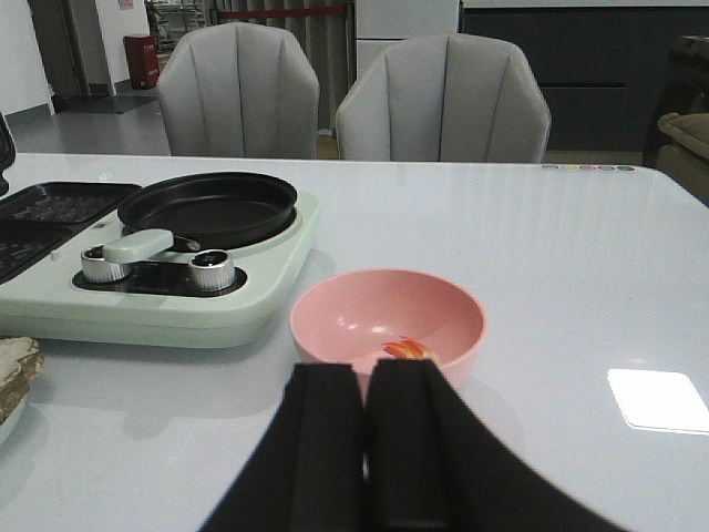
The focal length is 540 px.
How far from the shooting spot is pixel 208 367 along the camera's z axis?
0.413m

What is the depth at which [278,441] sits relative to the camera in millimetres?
86

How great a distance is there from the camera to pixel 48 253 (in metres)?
0.463

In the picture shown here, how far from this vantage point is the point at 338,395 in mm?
98

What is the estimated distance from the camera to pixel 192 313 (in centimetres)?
37.9

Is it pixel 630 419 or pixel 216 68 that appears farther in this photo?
pixel 216 68

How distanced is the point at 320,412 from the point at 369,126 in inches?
48.25

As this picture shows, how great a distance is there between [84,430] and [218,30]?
159.8 centimetres

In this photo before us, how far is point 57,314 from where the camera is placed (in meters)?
0.394

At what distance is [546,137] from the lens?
115.4 cm

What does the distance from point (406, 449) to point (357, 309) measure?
336 millimetres

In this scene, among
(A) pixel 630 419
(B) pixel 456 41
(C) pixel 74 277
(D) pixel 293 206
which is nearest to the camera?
(A) pixel 630 419

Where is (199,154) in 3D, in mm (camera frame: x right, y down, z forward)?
(-479, -311, 1727)

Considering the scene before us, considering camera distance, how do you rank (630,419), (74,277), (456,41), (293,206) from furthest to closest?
1. (456,41)
2. (293,206)
3. (74,277)
4. (630,419)

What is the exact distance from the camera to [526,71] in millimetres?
1202

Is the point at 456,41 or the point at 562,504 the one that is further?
the point at 456,41

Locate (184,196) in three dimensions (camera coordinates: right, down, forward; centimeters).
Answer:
(-17.5, -5.9, 57.4)

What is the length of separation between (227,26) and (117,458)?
5.405 ft

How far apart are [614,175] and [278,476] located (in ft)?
2.761

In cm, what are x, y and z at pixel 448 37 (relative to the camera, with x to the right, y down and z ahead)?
(22.9, -51.4, 130.4)

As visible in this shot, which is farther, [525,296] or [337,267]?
[337,267]

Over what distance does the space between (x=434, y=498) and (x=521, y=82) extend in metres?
1.233

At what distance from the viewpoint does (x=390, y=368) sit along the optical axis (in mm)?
107
